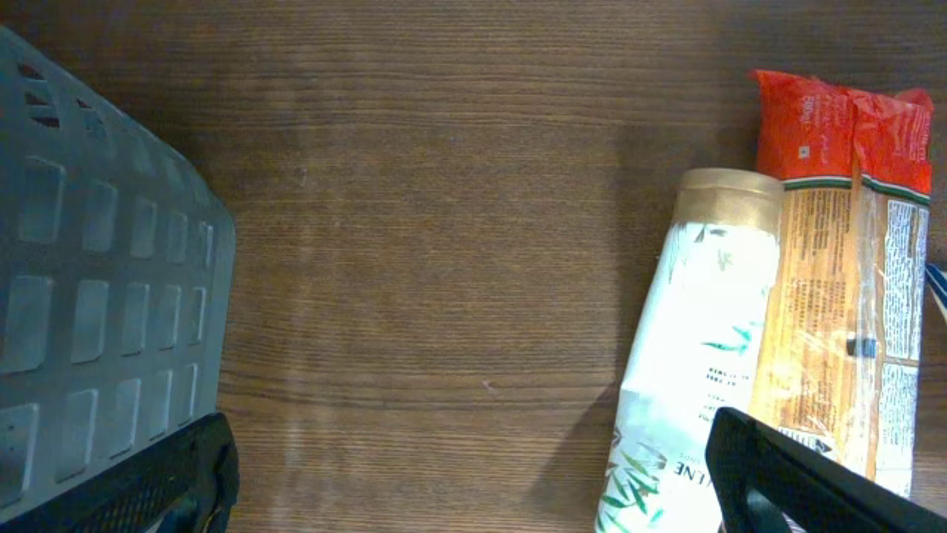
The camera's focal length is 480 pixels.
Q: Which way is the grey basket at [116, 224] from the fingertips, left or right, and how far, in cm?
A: In the left-right direction, the grey basket at [116, 224] is displaced from the claw by 12.6 cm to the left.
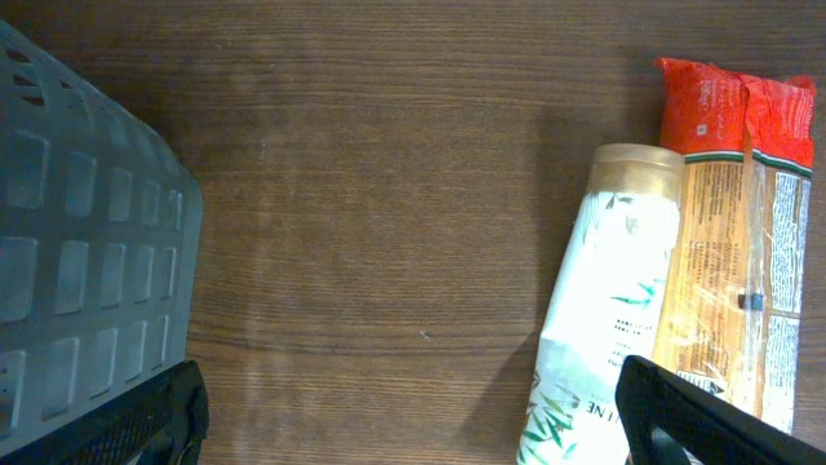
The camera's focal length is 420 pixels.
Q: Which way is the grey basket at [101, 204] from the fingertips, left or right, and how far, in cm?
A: In the left-right direction, the grey basket at [101, 204] is displaced from the claw by 12.7 cm to the left.
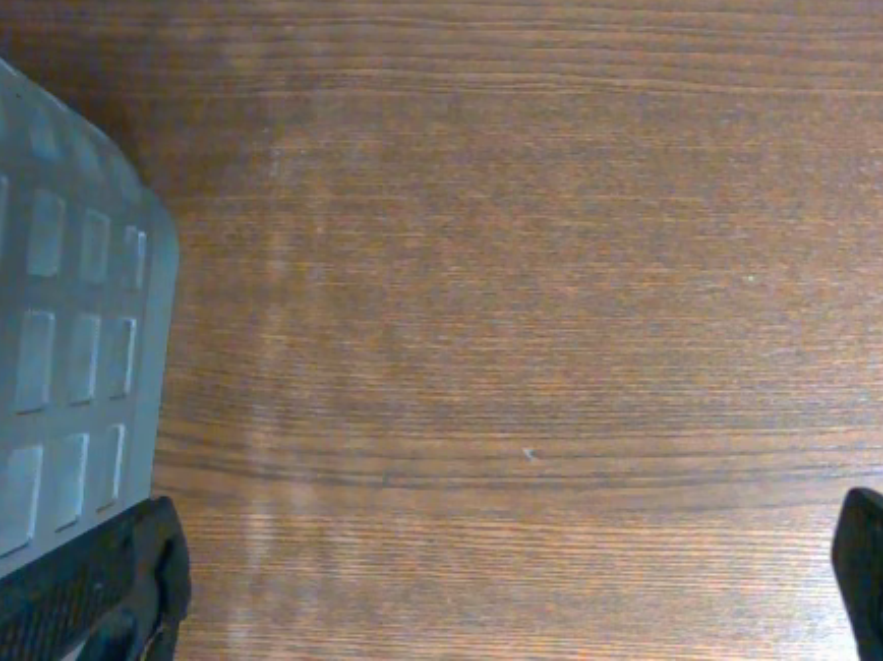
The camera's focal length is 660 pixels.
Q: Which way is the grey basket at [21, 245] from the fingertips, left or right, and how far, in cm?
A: In the left-right direction, the grey basket at [21, 245] is displaced from the claw by 12.7 cm to the left.
